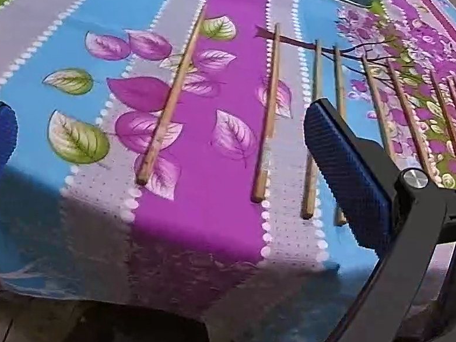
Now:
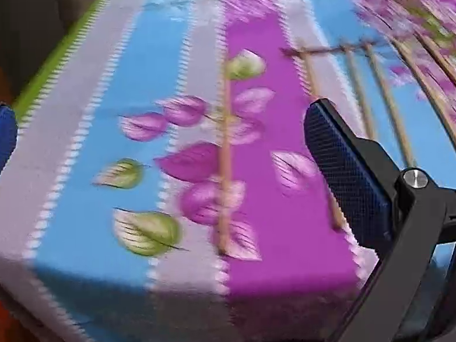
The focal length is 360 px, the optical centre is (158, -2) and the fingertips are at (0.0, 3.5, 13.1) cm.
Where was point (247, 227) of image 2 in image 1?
[171, 167]
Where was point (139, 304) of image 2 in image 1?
[46, 208]
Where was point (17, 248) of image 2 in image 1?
out of view
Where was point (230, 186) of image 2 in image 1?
[168, 124]
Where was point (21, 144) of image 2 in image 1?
out of view
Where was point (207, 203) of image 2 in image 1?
[142, 133]
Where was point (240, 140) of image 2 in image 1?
[192, 89]
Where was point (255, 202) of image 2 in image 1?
[187, 148]
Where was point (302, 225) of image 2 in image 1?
[225, 185]
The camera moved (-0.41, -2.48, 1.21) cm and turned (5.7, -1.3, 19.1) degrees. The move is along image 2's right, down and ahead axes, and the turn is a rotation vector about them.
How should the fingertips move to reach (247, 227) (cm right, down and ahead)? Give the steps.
In image 1: (171, 167)
Lens distortion: too large to triangulate
Depth ~ 18.6 cm
Right of the camera ~ 5.5 cm
Down from the camera ~ 14.2 cm
Offset = (right, down, depth) - fingertips = (5.5, 14.2, 18.6) - (0.0, 3.5, 13.1) = (5.5, 10.7, 5.5) cm
Between the fingers? no
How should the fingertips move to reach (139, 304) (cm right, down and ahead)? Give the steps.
In image 1: (46, 208)
Lens distortion: too large to triangulate
Depth ~ 15.5 cm
Right of the camera ~ -1.1 cm
Down from the camera ~ 18.1 cm
Offset = (right, down, depth) - fingertips = (-1.1, 18.1, 15.5) - (0.0, 3.5, 13.1) = (-1.1, 14.6, 2.4) cm
Between the fingers? no
